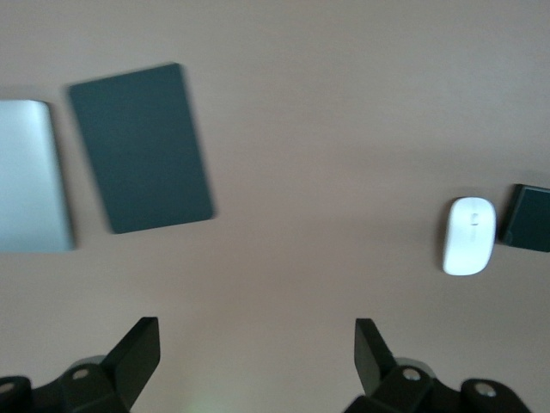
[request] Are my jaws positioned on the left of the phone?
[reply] yep
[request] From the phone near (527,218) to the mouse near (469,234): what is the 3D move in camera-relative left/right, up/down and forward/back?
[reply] left: 7.9 centimeters, down: 2.2 centimeters, back: 0.1 centimeters
